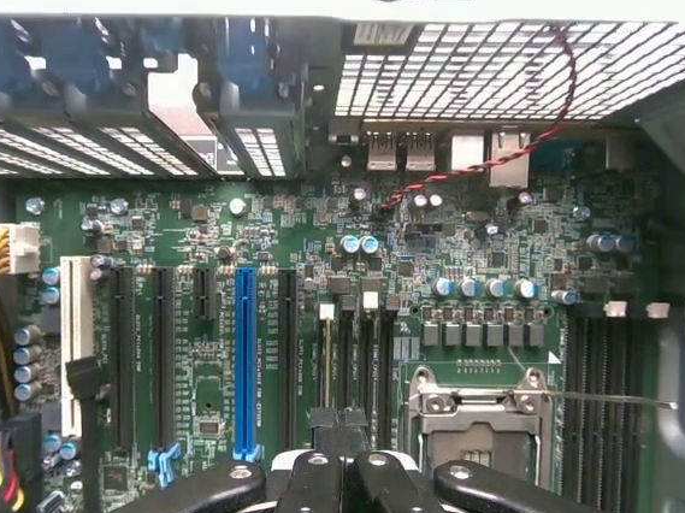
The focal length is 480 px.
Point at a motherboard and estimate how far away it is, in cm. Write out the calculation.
Position in the image: (236, 308)
Opposite edges: (18, 342), (635, 327)
Size in pixels = √((635 - 18)² + (342 - 327)²) = 617 px
True size ≈ 30.8 cm
Distance from the camera = focal length × true size / size in pixels = 480 × 30.8 / 617 = 24.0 cm
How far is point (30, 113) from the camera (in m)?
0.13
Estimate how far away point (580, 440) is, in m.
0.24
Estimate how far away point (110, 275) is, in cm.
23.1
